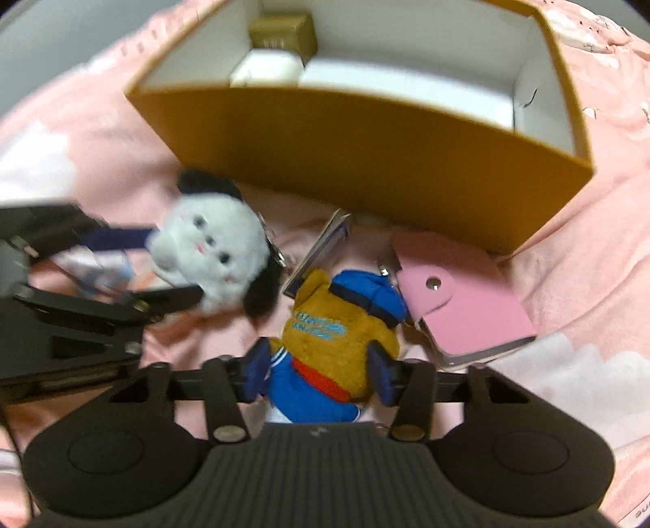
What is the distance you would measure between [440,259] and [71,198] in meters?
0.289

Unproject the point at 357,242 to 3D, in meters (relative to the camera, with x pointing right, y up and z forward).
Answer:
(0.027, 0.020, 0.214)

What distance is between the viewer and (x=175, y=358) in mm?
193

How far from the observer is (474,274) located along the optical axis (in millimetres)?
182

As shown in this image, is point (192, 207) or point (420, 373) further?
point (192, 207)

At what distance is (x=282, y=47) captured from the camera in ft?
0.846

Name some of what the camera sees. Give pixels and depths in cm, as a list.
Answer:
- pink snap wallet (467,309): 16.5 cm
- orange plush (337,329): 15.4 cm

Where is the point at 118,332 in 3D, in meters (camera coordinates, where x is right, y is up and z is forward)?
(-0.085, -0.026, 0.107)

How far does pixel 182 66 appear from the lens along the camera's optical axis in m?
0.194

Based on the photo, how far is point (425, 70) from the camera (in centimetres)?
25.9

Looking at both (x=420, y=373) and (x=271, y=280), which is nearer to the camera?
(x=420, y=373)

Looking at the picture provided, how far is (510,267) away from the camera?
0.619 feet

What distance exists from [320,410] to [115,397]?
4.02 inches

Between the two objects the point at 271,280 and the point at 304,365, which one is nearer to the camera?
the point at 304,365

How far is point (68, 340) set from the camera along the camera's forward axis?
0.282 ft

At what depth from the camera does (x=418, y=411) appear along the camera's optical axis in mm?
64

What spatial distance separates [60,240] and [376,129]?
0.182 m

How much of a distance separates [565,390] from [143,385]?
0.208 meters
